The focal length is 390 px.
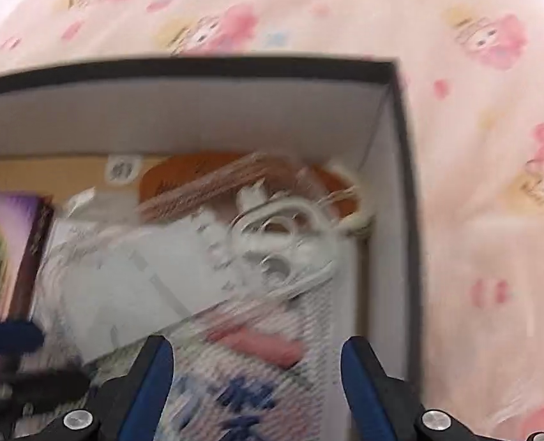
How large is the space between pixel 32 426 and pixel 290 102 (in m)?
0.209

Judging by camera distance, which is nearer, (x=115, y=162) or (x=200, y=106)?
(x=200, y=106)

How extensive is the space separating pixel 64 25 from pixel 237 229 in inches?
12.84

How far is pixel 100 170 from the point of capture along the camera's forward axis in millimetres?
235

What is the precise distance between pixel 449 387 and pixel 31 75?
0.918ft

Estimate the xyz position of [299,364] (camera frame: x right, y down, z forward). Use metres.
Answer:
(0.013, 0.067, 0.174)

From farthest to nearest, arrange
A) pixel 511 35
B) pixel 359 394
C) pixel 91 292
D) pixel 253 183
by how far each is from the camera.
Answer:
1. pixel 511 35
2. pixel 253 183
3. pixel 91 292
4. pixel 359 394

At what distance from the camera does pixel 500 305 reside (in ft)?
0.644

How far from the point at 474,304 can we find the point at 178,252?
0.546ft

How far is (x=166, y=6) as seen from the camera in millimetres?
344

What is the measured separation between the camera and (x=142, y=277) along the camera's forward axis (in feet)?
0.626

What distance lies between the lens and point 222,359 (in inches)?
6.83

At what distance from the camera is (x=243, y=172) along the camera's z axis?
22.3 centimetres

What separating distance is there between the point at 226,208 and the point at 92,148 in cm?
10.1

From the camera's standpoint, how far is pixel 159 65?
0.169 m

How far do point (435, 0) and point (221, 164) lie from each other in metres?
0.286

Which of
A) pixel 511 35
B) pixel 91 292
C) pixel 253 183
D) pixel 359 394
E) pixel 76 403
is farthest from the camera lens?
pixel 511 35

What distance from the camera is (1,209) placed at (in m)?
0.206

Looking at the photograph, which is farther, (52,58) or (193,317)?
(52,58)

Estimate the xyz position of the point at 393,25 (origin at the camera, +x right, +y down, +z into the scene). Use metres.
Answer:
(0.110, -0.177, 0.313)

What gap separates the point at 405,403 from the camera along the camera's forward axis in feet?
0.259

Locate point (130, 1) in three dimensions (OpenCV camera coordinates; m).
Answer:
(-0.147, -0.236, 0.354)

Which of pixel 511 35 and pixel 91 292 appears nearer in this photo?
pixel 91 292
